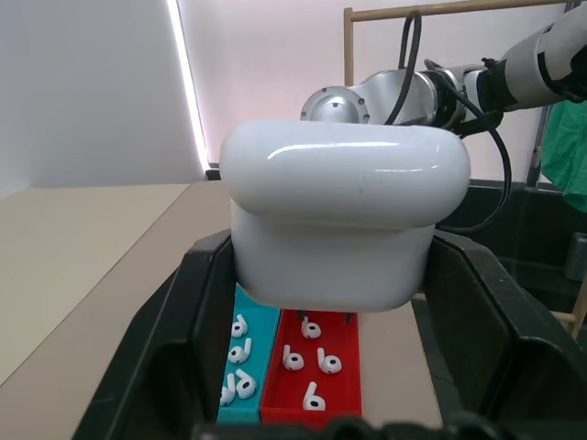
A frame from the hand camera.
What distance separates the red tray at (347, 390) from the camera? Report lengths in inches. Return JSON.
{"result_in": 11}

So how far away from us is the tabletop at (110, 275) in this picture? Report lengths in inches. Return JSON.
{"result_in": 19}

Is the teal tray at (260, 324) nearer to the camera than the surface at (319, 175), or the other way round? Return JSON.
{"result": "surface at (319, 175)"}

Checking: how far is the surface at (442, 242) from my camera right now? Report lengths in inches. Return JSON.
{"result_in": 3}

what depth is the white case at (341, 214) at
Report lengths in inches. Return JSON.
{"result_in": 3}

